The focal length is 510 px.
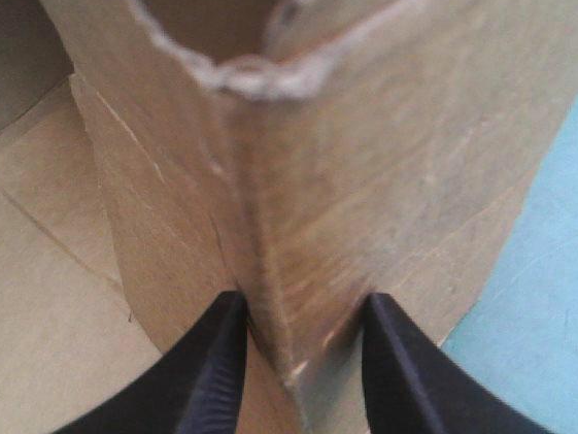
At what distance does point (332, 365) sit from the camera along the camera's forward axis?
0.416ft

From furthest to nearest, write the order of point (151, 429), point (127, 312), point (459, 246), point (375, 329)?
point (127, 312) → point (459, 246) → point (375, 329) → point (151, 429)

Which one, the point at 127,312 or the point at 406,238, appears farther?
the point at 127,312

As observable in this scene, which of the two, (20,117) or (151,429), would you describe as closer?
(151,429)

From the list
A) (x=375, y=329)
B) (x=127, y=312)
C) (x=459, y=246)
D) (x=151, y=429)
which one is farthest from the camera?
(x=127, y=312)

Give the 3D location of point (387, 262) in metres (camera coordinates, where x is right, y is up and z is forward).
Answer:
(0.023, -0.010, 0.117)

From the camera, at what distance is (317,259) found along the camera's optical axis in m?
0.094

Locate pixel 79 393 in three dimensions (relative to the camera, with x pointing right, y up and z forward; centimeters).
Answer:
(-9.4, -8.0, 23.8)

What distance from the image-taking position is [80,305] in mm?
256

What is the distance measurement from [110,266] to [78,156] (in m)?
0.073

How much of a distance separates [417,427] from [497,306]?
0.154 meters

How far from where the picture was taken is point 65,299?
259 mm

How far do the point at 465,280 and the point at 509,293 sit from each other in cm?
4.7

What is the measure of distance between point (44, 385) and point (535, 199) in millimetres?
239

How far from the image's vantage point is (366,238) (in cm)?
10.2

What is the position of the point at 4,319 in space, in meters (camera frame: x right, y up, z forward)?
(-0.141, -0.050, 0.261)

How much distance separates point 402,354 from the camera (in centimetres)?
9.1

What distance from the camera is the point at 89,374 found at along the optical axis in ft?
0.789

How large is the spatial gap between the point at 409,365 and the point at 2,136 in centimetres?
29.6

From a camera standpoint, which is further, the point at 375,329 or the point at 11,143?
the point at 11,143

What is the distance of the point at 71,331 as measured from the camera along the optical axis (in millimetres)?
251

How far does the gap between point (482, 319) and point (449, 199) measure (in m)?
0.108

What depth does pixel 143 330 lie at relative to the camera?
242 mm
